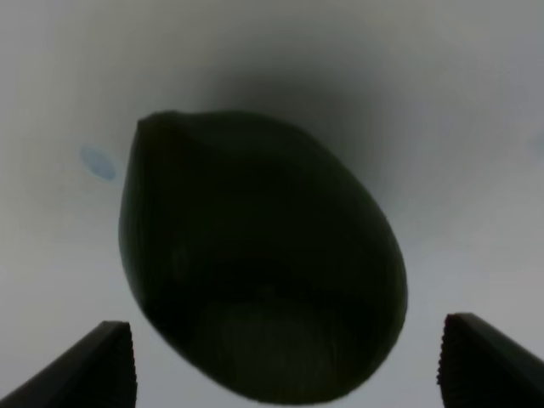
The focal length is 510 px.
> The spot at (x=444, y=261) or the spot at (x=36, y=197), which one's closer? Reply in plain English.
Looks like the spot at (x=36, y=197).
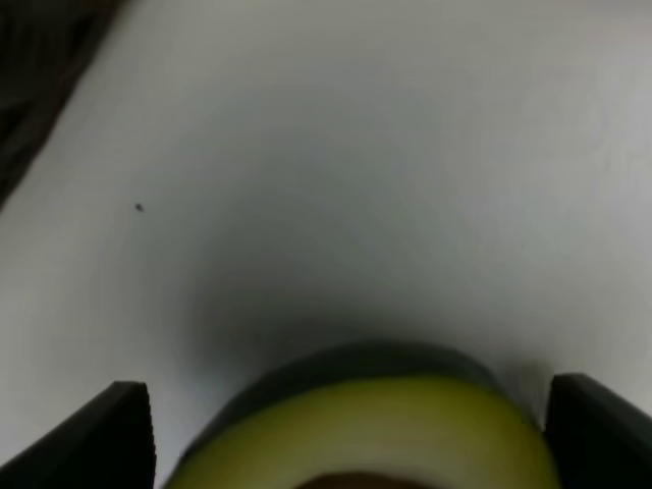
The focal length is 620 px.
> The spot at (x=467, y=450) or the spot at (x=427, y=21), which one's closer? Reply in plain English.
Looks like the spot at (x=467, y=450).
